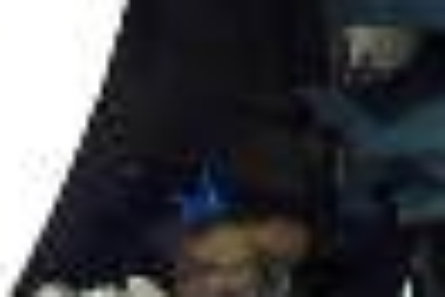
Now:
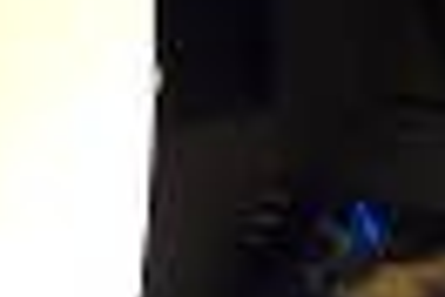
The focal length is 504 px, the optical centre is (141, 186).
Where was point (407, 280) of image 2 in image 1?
[240, 238]
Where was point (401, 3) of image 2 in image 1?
[264, 33]
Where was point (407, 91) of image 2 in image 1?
[258, 108]
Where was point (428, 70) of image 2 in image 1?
[278, 95]
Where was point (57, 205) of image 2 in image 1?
out of view
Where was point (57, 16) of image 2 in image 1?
out of view
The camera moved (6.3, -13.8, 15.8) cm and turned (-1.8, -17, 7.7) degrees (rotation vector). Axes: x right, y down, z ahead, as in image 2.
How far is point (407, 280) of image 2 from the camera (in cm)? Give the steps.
In image 1: (240, 238)
Lens distortion: too large to triangulate
Estimated depth: about 84.5 cm
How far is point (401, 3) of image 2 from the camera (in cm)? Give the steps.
In image 1: (264, 33)
Lens distortion: too large to triangulate
Estimated depth: about 144.9 cm
